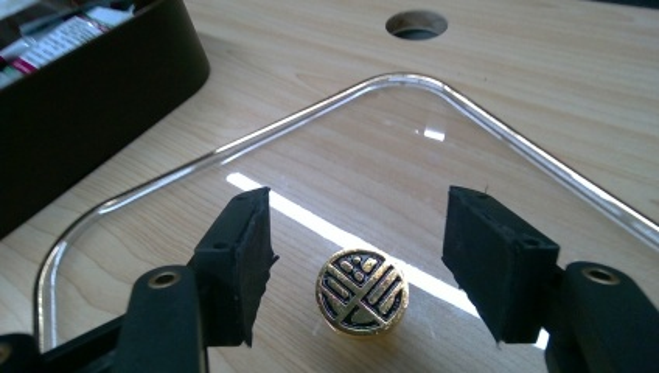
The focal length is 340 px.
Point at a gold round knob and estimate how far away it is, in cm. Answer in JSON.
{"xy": [362, 291], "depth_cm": 11.6}
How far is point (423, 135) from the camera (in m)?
0.201
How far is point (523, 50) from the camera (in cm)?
24.3
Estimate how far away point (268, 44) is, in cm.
28.3
